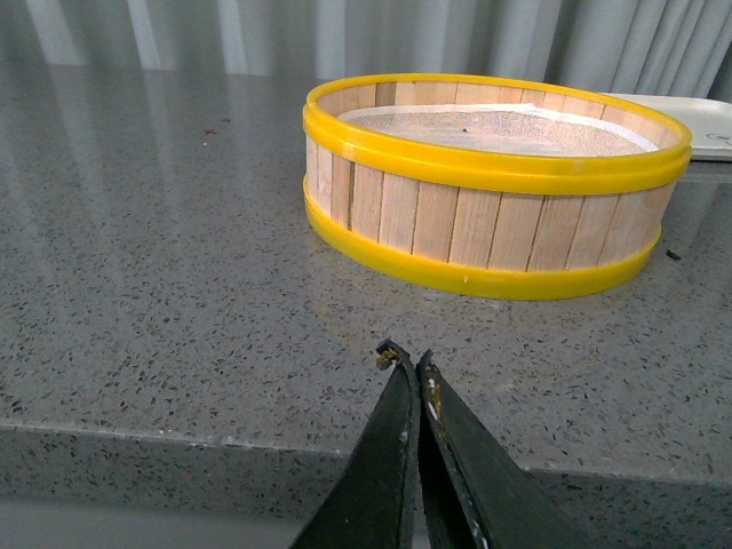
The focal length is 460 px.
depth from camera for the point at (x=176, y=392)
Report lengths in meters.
0.159 m.

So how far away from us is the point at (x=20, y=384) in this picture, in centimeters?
15.9 cm.

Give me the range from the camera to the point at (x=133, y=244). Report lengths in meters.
Roughly 0.246 m from the viewpoint.

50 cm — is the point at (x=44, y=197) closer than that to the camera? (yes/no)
yes

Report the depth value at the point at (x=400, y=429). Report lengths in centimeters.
About 7.6 cm.

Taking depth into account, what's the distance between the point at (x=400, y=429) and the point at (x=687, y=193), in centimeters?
Around 38.1 cm.

